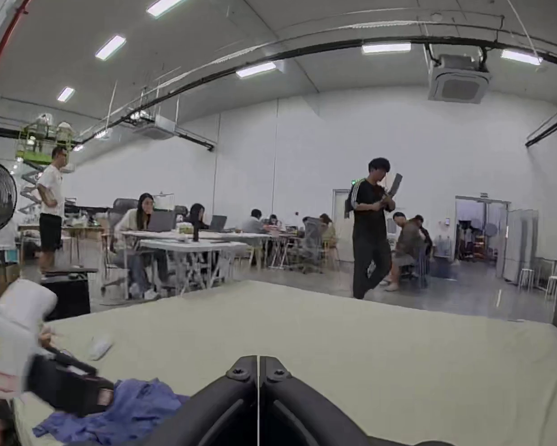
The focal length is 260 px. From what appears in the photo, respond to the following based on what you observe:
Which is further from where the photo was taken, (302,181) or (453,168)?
(302,181)

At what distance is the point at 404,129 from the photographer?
645.2 centimetres

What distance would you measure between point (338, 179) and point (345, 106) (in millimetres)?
2336

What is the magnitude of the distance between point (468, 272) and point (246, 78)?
8.480 metres

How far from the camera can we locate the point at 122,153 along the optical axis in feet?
30.733

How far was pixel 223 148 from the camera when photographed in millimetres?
9028

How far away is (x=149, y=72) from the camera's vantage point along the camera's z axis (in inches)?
236.32

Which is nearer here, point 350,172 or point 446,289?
point 446,289

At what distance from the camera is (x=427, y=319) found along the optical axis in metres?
1.035

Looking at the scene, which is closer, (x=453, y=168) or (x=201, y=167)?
(x=453, y=168)

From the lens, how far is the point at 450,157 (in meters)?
5.876

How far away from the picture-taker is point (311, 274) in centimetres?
486.1

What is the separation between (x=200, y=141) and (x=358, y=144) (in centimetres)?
536.1

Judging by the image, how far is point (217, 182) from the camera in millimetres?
9069

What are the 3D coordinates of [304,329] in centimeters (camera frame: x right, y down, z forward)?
(10.3, 40.0, 90.5)

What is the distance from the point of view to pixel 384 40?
119.50 inches

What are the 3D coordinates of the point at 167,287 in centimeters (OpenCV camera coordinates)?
(-126.3, 72.6, 266.5)

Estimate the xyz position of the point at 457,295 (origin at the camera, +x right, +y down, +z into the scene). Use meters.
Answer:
(3.158, 1.166, 3.656)

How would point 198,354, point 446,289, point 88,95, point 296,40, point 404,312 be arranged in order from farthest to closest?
1. point 88,95
2. point 296,40
3. point 446,289
4. point 404,312
5. point 198,354

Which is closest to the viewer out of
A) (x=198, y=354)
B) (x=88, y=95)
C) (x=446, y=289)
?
(x=198, y=354)

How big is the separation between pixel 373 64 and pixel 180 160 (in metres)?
7.942

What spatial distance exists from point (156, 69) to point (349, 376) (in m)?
8.030

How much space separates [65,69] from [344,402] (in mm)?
9202
